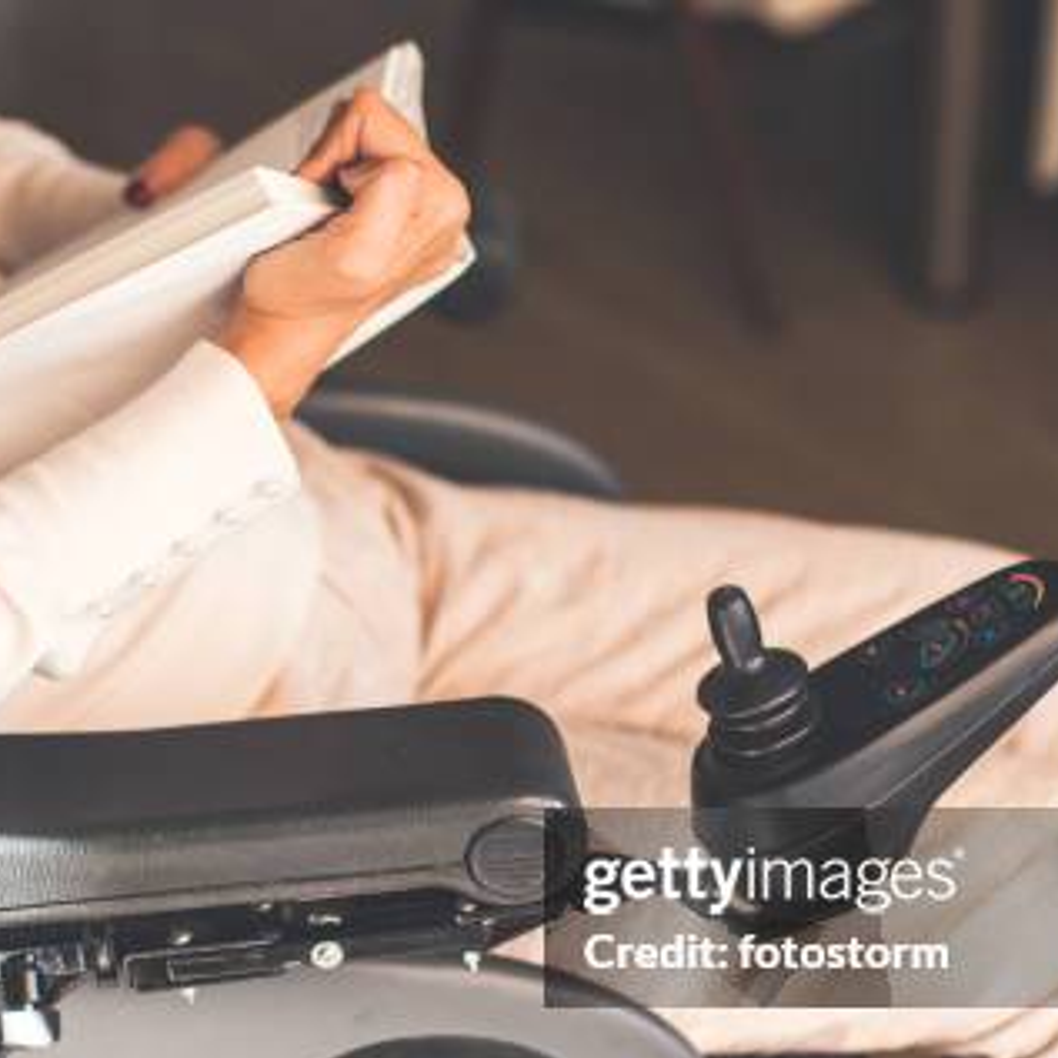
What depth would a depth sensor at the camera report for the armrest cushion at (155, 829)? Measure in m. about 1.43m
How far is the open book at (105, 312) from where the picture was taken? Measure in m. about 1.50m
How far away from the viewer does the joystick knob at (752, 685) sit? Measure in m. about 1.44m
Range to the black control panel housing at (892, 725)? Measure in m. about 1.44m
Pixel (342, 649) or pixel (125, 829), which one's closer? pixel (125, 829)
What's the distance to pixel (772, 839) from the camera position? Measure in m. about 1.46m
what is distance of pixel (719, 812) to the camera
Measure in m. about 1.46m
